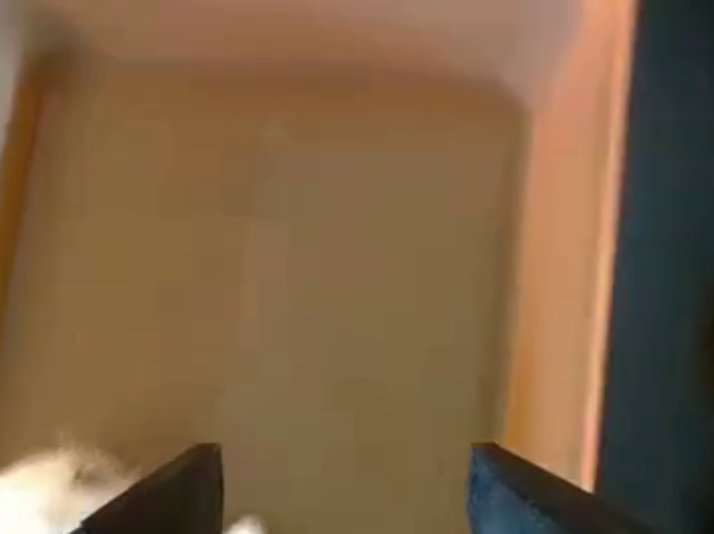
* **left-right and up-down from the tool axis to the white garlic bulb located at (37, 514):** left: 7.7 cm, down: 4.1 cm
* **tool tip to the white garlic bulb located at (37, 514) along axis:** 5.1 cm
